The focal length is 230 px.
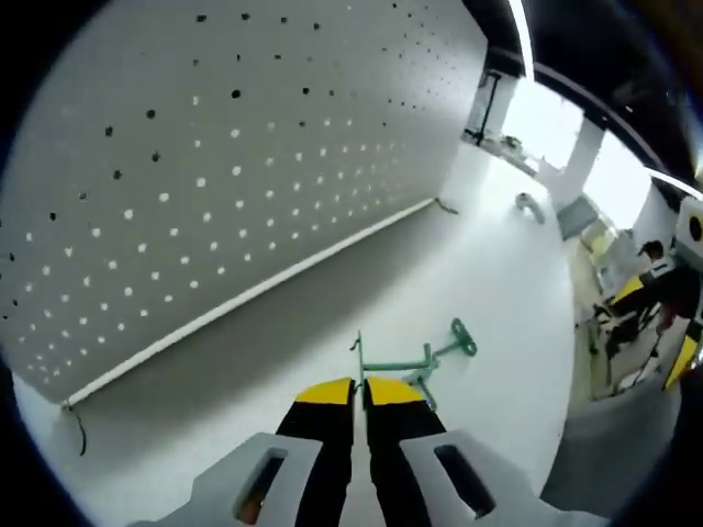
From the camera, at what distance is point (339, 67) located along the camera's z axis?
12.7 centimetres

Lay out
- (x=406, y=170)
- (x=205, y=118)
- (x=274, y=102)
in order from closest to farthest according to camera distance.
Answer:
(x=205, y=118) < (x=274, y=102) < (x=406, y=170)

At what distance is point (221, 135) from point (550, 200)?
1519 mm

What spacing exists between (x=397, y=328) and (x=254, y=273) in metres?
0.147

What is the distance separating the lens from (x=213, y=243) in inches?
5.91

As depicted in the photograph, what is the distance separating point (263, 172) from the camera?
0.487 ft

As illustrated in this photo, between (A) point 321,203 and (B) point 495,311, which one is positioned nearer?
(A) point 321,203

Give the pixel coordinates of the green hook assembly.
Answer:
(428, 357)

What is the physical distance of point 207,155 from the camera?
10.8cm

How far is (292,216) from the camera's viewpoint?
0.657ft

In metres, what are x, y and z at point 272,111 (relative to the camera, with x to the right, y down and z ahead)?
(-0.053, -0.103, 0.121)

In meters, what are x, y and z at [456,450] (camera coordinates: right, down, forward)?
(0.030, 0.054, 0.049)

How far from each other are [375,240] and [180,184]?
9.84 inches

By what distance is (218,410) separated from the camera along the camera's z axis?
0.134 meters

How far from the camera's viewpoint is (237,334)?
185 millimetres

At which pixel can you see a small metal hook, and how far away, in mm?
[529,204], 575 mm

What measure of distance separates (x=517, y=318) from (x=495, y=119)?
5338mm

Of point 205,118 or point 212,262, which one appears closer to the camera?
point 205,118

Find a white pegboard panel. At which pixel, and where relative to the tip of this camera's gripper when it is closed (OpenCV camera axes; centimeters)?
(220, 166), offset (-8.2, -11.5, -0.5)

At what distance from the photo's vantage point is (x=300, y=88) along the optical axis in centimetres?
12.1
